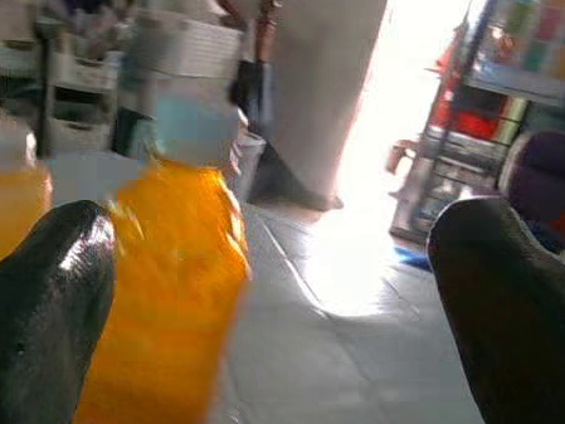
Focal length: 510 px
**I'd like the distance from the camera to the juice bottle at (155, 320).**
Around 0.151 metres.

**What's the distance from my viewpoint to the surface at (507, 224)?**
It's 0.091 metres away.

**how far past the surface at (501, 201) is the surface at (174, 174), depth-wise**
Roughly 0.062 metres.

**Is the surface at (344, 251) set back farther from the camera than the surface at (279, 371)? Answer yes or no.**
Yes

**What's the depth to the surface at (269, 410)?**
It's about 0.319 metres away.

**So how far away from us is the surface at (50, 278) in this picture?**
Somewhere near 0.069 metres.

